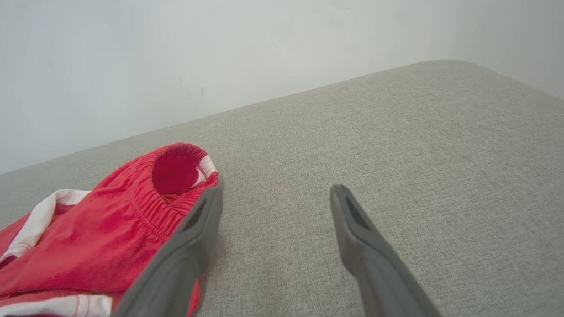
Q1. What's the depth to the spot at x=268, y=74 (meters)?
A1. 0.602 m.

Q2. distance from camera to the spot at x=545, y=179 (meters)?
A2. 0.193 m.

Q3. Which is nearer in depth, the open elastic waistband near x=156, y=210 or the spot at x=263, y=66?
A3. The open elastic waistband near x=156, y=210.

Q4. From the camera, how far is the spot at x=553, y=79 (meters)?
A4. 0.632 m.

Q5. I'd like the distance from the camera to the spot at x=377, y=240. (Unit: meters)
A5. 0.078 m.

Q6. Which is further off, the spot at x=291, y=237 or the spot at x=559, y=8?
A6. The spot at x=559, y=8.

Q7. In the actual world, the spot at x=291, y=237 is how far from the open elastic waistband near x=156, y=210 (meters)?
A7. 0.096 m.

